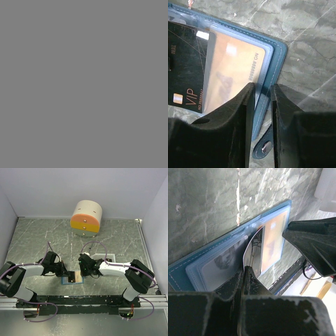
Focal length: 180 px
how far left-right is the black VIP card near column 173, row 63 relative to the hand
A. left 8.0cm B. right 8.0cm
A. left 8.0cm
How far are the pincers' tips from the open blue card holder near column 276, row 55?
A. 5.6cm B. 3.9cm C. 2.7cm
C. 2.7cm
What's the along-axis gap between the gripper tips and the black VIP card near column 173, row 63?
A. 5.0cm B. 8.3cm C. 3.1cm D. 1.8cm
D. 1.8cm
